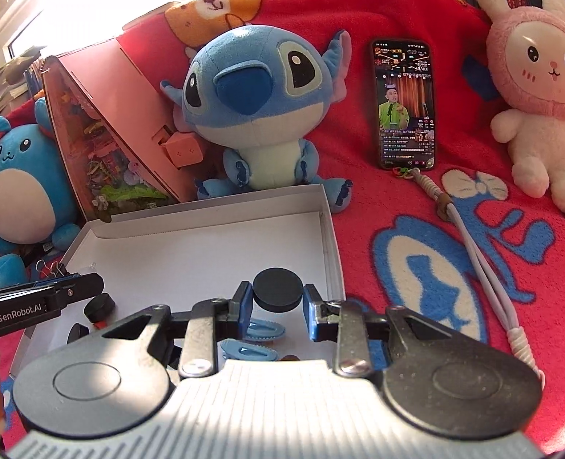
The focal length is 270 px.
The z-distance from the camera to the lit phone at pixel column 404, row 104 is 272mm.
The distance from the camera to the surface at column 202, row 216 comes out to 268mm.
The camera is separated from the surface at column 301, row 229 by 249mm.
In this image, the depth of the black disc at pixel column 278, row 289 is roughly 132mm.
